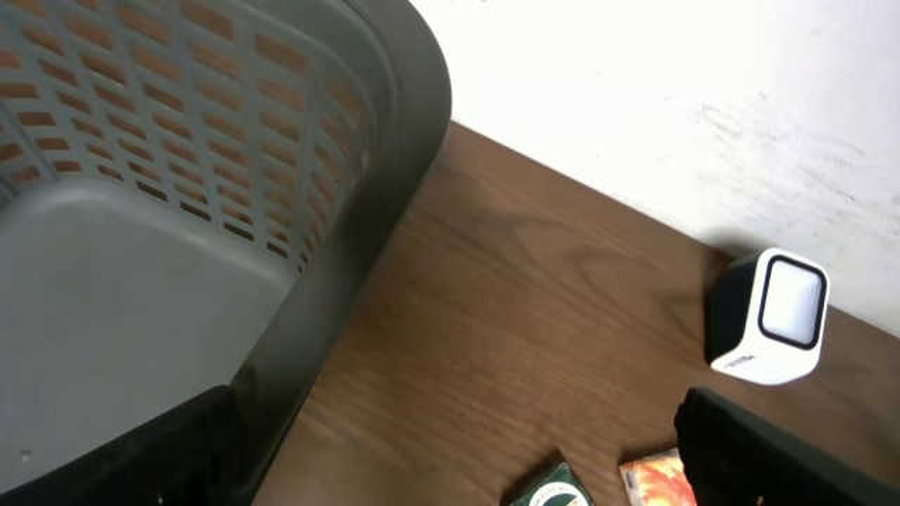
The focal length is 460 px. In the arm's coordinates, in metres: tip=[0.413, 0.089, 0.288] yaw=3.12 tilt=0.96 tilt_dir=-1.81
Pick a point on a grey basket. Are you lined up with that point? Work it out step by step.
Grey basket: pixel (204, 114)
Going straight down, the gripper lands at: (337, 463)
Offset right in the image ≈ -0.106 m
Offset up in the image ≈ 0.168 m
Image right, in the arm's axes = (cos(yaw), sin(yaw)) = (cos(3.12), sin(3.12)) = (-1.000, 0.022)
Image up, in the arm's axes = (-sin(yaw), cos(yaw)) = (-0.022, -1.000)
Move = offset right · image right + offset up · image up = -0.106 · (-1.000, 0.022) + 0.168 · (-0.022, -1.000) = (0.102, -0.170) m
Goal = tip + move = (0.413, 0.089) + (0.102, -0.170) = (0.515, -0.081) m
Distance to move = √(0.102² + (-0.170)²) = 0.198 m
Lined up (within 0.02 m)? 0.198 ≥ 0.02, so no
